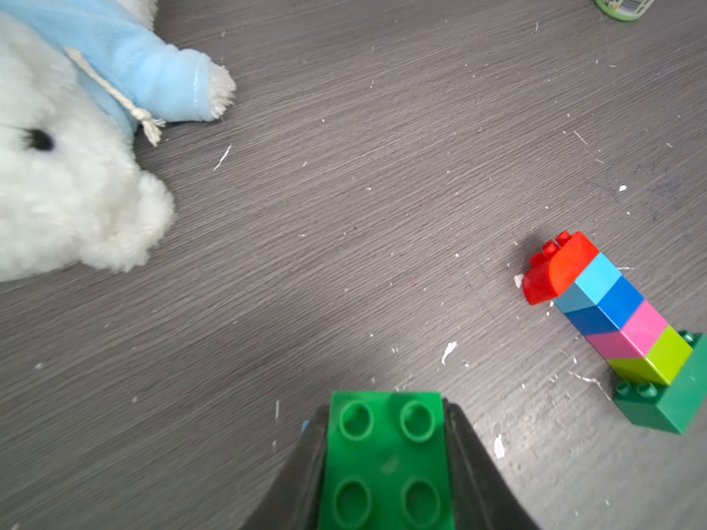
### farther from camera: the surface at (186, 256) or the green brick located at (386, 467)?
The surface at (186, 256)

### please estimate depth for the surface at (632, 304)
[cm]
~17.4 centimeters

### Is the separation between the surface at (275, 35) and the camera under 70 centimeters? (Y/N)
Y

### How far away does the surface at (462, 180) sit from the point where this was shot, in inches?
~9.3 inches

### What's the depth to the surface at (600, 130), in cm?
~25.6 centimeters

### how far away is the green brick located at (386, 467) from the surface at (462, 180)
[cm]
~21.4 centimeters

